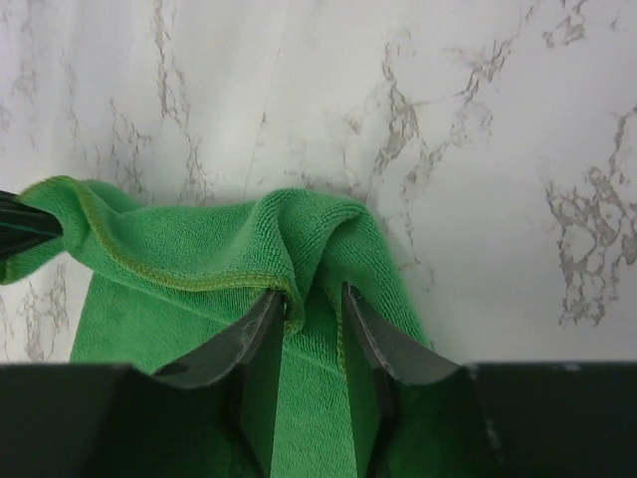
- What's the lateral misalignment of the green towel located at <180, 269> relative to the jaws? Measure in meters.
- Left by 0.059 meters.
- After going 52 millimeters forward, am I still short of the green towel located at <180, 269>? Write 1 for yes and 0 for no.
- 0
